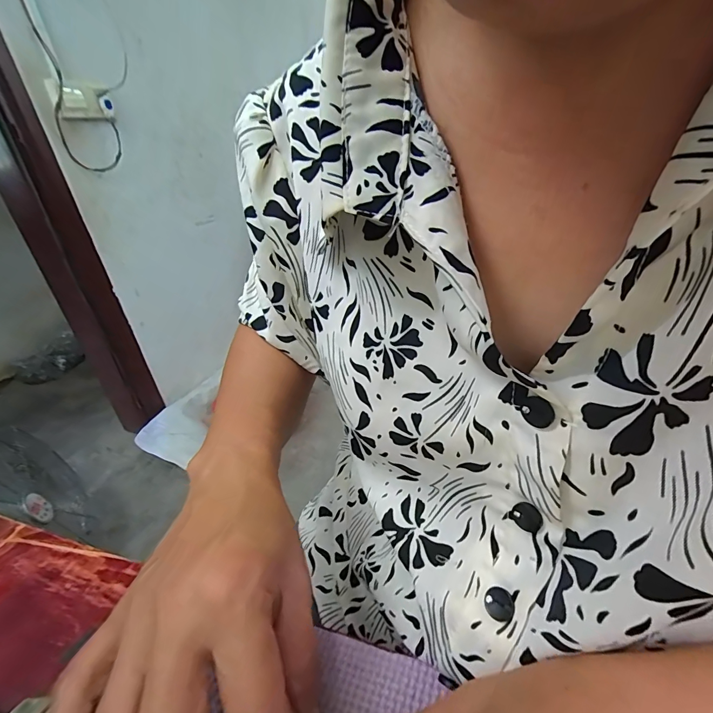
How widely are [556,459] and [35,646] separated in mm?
295

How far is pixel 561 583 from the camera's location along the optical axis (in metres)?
0.145

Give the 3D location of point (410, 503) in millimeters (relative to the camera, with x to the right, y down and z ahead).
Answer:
(30, 82, 211)

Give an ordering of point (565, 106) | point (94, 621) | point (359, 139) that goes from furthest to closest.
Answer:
point (94, 621) → point (359, 139) → point (565, 106)

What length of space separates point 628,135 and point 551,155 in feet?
0.066

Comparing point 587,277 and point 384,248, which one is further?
point 384,248

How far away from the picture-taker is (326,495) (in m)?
0.381

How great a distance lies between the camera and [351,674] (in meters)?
0.183

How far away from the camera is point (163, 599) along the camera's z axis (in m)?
0.142

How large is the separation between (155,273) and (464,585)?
153.7cm

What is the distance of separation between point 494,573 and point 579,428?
0.081 metres

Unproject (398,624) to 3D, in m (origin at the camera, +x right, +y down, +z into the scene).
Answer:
(0.022, 0.143, 0.202)

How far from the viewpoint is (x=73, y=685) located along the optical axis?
0.446 ft

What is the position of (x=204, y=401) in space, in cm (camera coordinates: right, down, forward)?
(-63.0, 18.5, 156.8)

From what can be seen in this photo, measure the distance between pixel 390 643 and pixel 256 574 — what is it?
0.680 ft

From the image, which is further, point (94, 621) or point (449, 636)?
point (94, 621)

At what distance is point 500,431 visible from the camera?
0.155m

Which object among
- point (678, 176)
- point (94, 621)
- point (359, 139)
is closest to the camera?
point (678, 176)

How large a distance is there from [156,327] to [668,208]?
1.570 m

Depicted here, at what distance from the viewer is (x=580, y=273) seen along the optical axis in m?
0.124

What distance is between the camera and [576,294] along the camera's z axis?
0.127m

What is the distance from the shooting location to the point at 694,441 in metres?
0.115

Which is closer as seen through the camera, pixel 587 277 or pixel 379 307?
pixel 587 277
